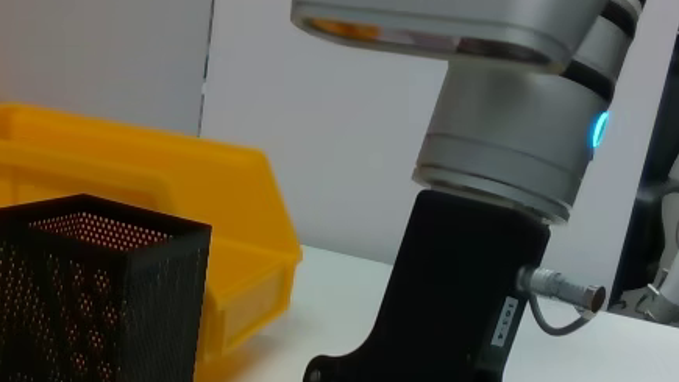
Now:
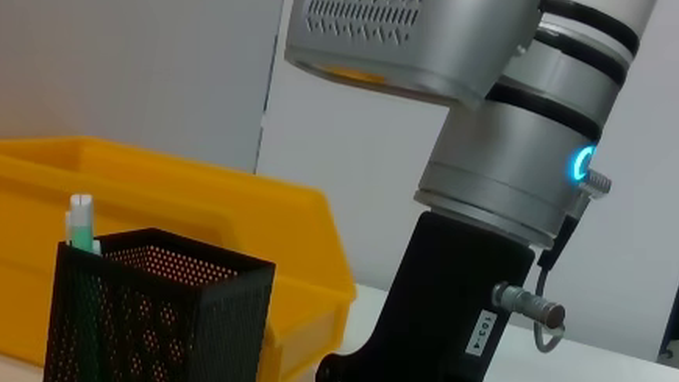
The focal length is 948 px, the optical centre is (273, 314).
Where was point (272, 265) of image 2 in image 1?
[208, 227]
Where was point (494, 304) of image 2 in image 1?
moved
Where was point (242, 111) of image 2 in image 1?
[182, 73]
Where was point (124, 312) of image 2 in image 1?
[52, 281]
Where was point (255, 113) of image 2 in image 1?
[195, 75]
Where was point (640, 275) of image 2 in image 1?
[588, 225]
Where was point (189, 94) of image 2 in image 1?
[124, 56]
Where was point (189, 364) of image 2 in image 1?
[123, 332]
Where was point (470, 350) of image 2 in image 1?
moved
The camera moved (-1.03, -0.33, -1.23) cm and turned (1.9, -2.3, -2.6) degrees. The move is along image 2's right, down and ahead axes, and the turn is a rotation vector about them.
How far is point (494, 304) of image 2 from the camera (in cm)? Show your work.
Match in image 1: it moved, so can't triangulate
Depth by eye: about 34.4 cm
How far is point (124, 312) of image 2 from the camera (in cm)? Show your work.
Match in image 1: (52, 281)
Lens distortion: small
Corrected for the turn = (52, 281) rotated by (-1.9, 2.3, 2.6) degrees = (93, 304)
Shift in x = 93 - 124 = -31 px
Pixels from centre = 93 - 273 = -180 px
Depth = (focal length * move right - pixels from centre * move ahead) / shift = (948 * (-1.03) - (-180) * (-1.23)) / (-31) = (-976.44 - 221.4) / (-31) = -1197.84 / (-31) = 38.6 cm
